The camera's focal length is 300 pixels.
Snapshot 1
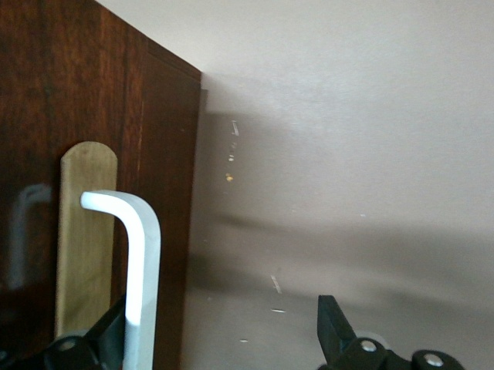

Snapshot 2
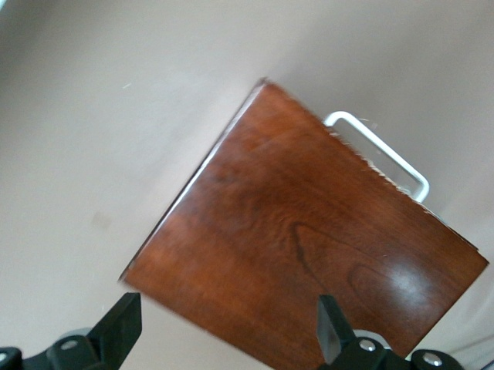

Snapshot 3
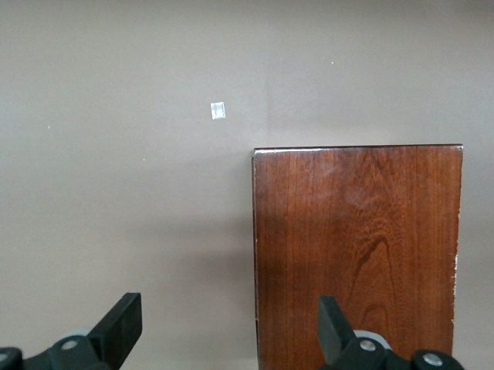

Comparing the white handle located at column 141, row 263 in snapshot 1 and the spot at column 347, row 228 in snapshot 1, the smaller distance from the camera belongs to the white handle located at column 141, row 263 in snapshot 1.
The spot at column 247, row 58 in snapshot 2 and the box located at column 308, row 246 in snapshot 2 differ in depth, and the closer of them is the box located at column 308, row 246 in snapshot 2.
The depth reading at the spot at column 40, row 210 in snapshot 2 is 50.0 centimetres.
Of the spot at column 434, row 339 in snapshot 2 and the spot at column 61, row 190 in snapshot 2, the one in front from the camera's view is the spot at column 61, row 190 in snapshot 2.
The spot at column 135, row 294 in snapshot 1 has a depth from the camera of 12.6 centimetres.
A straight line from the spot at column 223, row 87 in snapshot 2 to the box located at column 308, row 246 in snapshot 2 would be 29.6 centimetres long.
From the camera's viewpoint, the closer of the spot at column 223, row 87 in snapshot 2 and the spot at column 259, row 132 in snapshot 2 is the spot at column 259, row 132 in snapshot 2.
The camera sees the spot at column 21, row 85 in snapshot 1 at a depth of 11.4 centimetres.
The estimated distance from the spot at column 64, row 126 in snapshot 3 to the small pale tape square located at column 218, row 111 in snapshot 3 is 29.0 centimetres.
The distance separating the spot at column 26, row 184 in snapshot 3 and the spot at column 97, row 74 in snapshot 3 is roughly 25.0 centimetres.
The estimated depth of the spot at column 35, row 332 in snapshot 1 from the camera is 12.8 centimetres.
